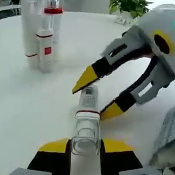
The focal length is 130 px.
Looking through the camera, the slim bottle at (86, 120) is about 4.7 inches away.
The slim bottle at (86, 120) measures 1.0 inches across.
